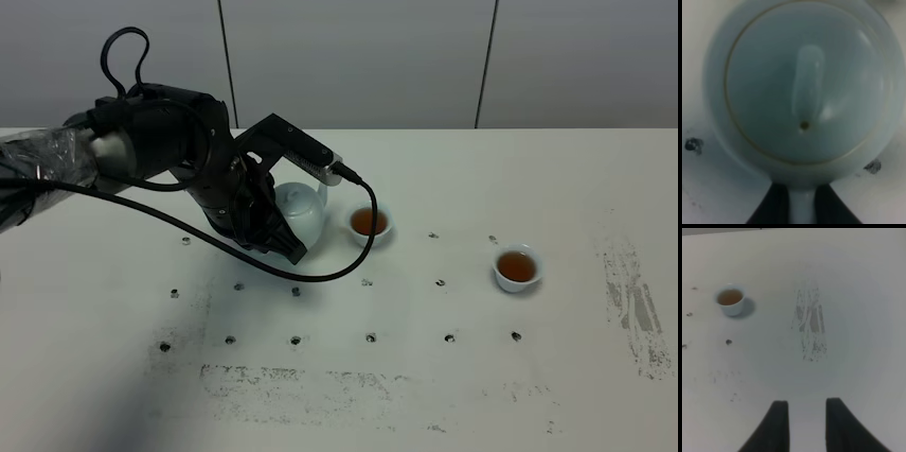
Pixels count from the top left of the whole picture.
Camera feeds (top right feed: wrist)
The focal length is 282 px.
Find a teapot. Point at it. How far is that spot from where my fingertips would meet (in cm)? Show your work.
Where the fingertips would meet: pixel (801, 182), depth ≈ 12.4 cm
Teapot: pixel (803, 88), depth ≈ 15.1 cm
Forward = object depth − fingertip depth = 15.1 − 12.4 = 2.7 cm
Right of the fingertips ≈ 0.2 cm
Down from the fingertips ≈ -4.4 cm
Straight-line distance = √(forward² + right² + down²) = √(2.7² + 0.2² + (-4.4)²) = 5.2 cm
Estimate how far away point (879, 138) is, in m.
0.169
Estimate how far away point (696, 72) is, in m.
0.172
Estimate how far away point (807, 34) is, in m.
0.154
